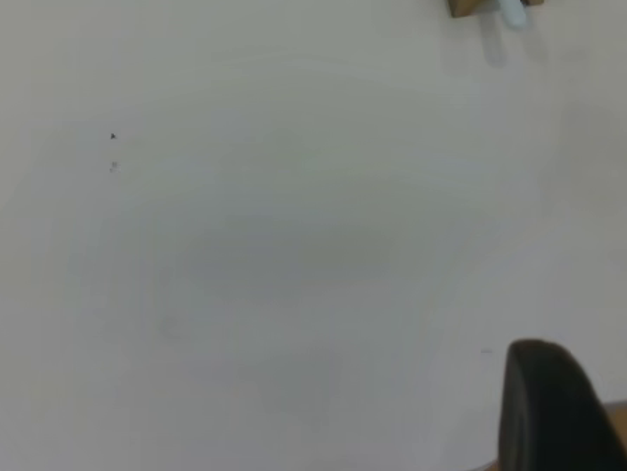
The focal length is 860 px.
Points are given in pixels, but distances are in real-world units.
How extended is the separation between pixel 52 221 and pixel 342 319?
19.1 centimetres

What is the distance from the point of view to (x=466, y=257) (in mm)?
508

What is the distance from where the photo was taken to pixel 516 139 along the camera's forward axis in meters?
0.539

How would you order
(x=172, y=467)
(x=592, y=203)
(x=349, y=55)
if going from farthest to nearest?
(x=349, y=55) → (x=592, y=203) → (x=172, y=467)

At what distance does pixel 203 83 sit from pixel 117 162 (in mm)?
78

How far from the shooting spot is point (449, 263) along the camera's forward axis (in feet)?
1.663

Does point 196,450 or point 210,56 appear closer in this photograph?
point 196,450

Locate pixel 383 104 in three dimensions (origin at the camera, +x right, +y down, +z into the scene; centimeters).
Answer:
(4.5, -8.5, 55.6)

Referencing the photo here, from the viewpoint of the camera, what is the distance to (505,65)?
1.847 feet

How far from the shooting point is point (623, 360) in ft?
1.563

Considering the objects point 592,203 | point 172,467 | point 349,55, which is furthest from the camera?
point 349,55

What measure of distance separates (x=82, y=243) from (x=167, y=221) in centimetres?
5.3

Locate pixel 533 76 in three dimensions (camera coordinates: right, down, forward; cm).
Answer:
(14.3, -10.3, 55.8)

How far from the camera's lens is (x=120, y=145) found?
1.822 ft

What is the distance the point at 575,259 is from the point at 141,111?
0.948ft

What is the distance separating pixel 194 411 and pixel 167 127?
18.8 cm

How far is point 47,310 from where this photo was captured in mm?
510

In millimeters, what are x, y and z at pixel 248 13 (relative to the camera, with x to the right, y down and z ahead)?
(-45, -155, 594)

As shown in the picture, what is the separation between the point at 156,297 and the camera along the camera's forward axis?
510 mm

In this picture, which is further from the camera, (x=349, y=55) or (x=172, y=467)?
(x=349, y=55)

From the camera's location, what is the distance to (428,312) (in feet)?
1.624

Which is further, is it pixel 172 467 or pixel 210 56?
pixel 210 56

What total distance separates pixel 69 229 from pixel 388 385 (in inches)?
8.55
